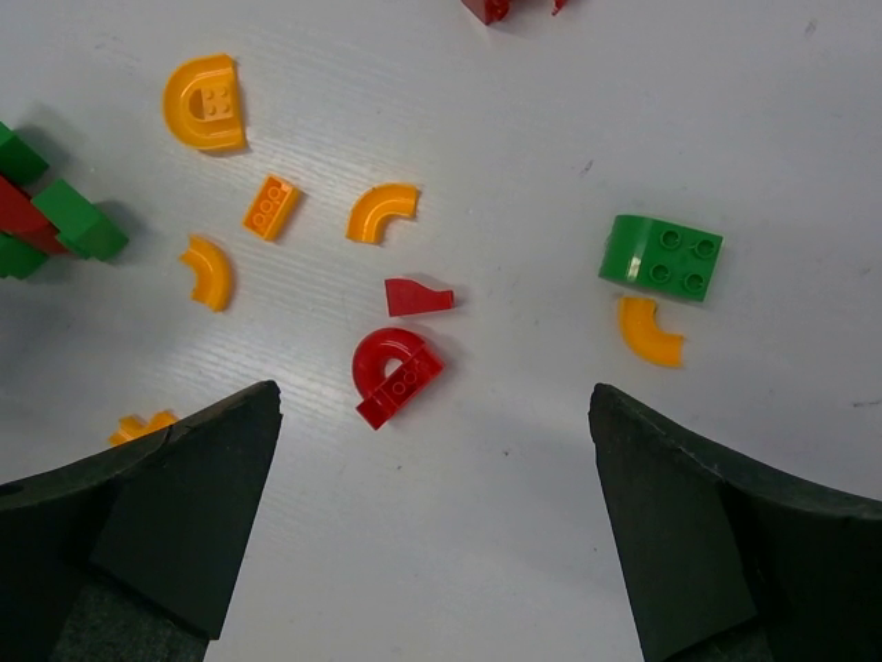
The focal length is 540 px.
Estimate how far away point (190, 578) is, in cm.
10.0
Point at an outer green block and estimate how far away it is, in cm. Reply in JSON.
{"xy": [22, 166], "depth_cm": 29.3}
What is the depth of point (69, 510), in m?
0.069
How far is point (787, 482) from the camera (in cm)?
8.1
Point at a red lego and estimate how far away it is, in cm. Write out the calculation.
Position in the image: (387, 393)
Endpoints: (361, 343), (411, 398)
Size in the image = √((411 − 361)² + (398 − 343)²) = 74 px
True size ≈ 3.9 cm
Distance = focal length × true size ÷ size in the image = 540 × 3.9 ÷ 74 = 28.5 cm
